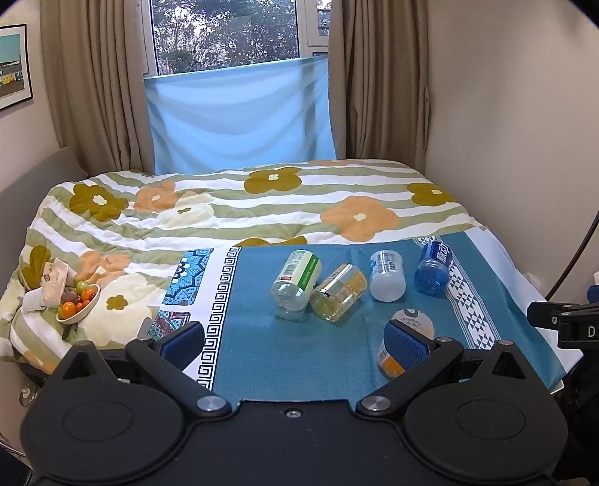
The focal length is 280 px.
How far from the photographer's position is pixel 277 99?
1.439 m

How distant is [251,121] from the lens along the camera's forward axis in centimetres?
150.2

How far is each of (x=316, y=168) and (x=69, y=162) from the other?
1.437 metres

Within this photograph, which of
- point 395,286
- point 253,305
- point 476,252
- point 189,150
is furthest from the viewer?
point 189,150

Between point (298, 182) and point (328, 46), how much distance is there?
794 mm

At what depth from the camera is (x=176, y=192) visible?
1224 millimetres

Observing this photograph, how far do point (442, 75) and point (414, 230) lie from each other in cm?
93.5

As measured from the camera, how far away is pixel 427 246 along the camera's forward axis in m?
0.482

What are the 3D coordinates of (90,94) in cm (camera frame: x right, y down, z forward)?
(-114.5, -92.8, 104.2)

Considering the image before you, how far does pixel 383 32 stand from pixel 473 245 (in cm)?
129.4

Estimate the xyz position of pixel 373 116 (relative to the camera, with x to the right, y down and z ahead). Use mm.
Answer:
(458, -821, 1413)

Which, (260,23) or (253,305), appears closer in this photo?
(253,305)

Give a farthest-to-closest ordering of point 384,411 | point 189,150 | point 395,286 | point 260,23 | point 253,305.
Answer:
point 189,150
point 260,23
point 253,305
point 395,286
point 384,411

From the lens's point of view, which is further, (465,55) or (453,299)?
(465,55)

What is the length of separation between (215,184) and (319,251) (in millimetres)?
847

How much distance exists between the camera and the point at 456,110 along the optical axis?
1.046 m

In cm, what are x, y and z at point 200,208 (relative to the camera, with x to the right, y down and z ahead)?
(-38.6, -21.0, 110.0)

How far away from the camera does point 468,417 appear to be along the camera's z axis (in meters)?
0.049

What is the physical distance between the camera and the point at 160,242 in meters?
0.972

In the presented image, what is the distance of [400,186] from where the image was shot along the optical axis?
3.853 feet

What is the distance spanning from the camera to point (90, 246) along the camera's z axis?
2.987ft

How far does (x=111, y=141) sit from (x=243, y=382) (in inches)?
63.10

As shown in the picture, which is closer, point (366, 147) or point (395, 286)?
point (395, 286)
